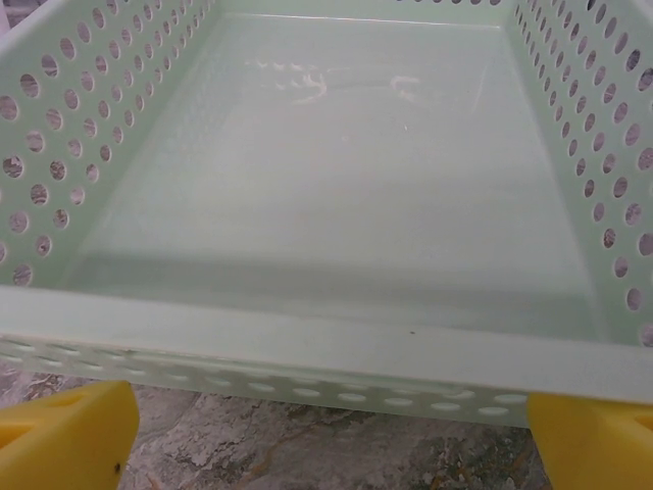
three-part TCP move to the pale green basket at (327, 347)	left 1 mm, up 18 mm, back 4 mm
